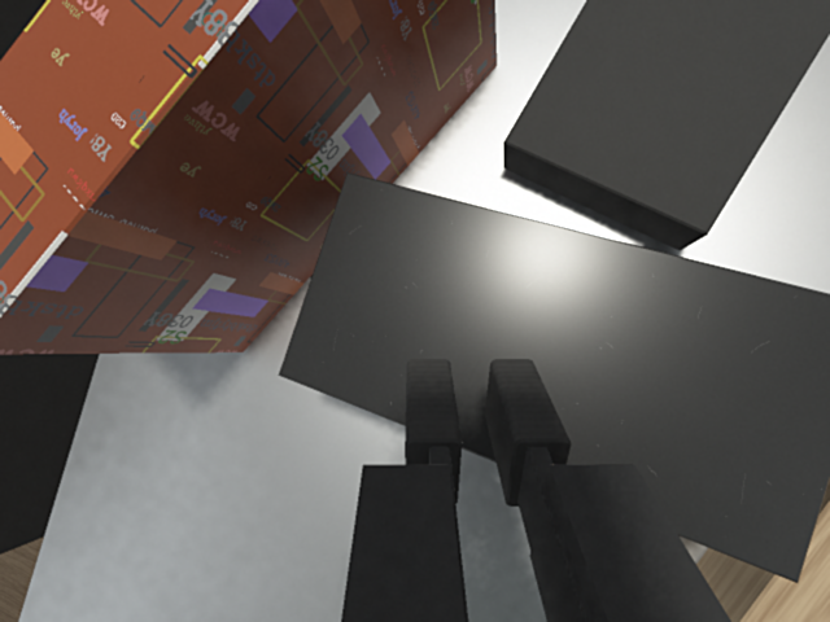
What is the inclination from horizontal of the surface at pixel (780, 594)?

about 0 degrees

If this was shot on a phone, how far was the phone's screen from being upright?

about 76 degrees

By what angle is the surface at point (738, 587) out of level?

about 90 degrees

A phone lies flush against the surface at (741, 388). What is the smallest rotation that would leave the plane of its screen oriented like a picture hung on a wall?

about 90 degrees

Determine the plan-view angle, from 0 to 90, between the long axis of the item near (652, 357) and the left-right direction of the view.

about 19 degrees

